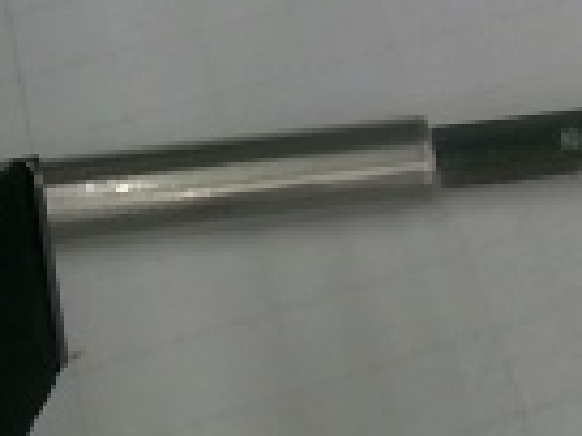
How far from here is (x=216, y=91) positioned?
0.240 m

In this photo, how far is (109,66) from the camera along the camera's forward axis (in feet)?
0.803

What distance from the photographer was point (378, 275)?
22.1cm

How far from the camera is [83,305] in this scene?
22.5cm

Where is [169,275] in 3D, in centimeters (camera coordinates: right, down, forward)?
(-2.8, 1.3, 22.6)

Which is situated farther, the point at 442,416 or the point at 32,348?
the point at 442,416

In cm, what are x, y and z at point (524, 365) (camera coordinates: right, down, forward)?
(5.4, 3.4, 21.2)

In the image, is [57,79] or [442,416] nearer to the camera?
[442,416]

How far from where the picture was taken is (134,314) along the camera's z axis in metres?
0.224

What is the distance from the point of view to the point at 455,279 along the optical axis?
219 millimetres

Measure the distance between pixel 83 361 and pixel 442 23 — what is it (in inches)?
4.81

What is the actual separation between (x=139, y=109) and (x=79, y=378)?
0.068 m

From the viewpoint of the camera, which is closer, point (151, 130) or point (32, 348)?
point (32, 348)

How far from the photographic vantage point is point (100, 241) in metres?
0.229

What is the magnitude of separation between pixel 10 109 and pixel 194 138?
48 millimetres

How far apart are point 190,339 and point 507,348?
73 millimetres

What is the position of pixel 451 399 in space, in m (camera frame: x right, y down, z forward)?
(0.037, 0.041, 0.211)

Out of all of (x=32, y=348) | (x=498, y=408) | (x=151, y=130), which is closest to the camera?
(x=32, y=348)

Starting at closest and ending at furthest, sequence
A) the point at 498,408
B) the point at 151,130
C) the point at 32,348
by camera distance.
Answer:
the point at 32,348 → the point at 498,408 → the point at 151,130

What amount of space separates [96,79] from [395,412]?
0.371 feet

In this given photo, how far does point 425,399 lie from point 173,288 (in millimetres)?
64

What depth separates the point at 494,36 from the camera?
0.239 metres

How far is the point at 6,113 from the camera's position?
0.243 m
